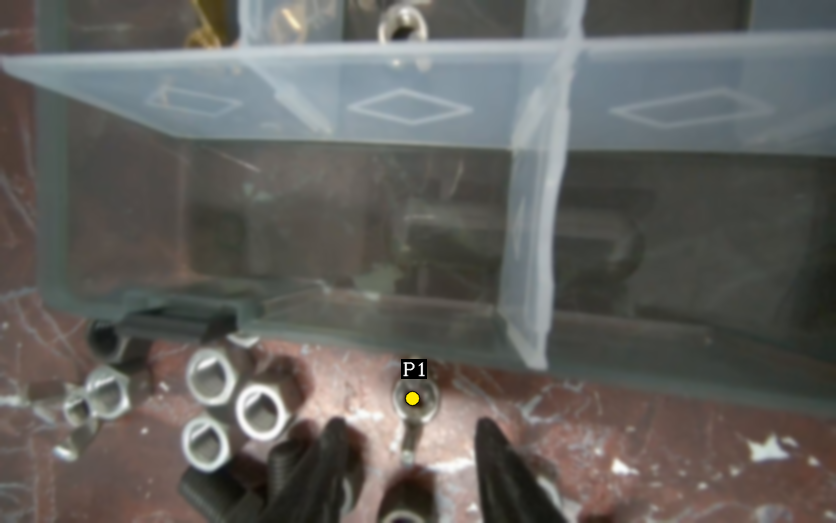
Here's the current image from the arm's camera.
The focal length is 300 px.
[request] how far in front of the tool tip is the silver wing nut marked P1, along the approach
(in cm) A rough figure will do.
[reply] The silver wing nut marked P1: 3 centimetres.
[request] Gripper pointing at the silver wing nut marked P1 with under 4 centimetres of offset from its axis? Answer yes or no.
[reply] yes
